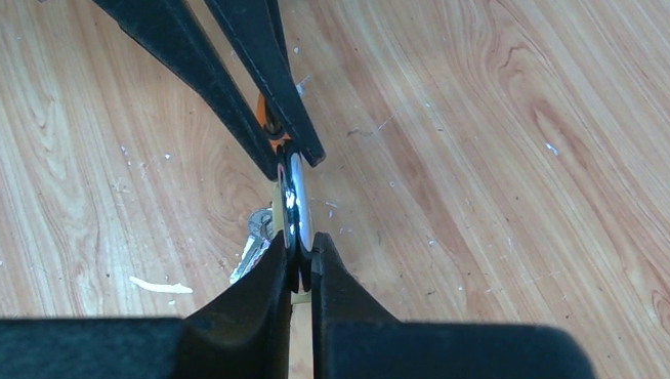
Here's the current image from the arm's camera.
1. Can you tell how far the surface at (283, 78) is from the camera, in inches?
~4.6 inches.
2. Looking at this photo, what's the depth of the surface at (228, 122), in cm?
~11.9 centimeters.
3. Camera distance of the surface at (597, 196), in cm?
~26.7 centimeters.
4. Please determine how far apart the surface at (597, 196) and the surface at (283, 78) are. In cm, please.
~23.1 centimeters.
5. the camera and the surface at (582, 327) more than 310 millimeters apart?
No.
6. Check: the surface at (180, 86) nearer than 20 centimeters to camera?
No.
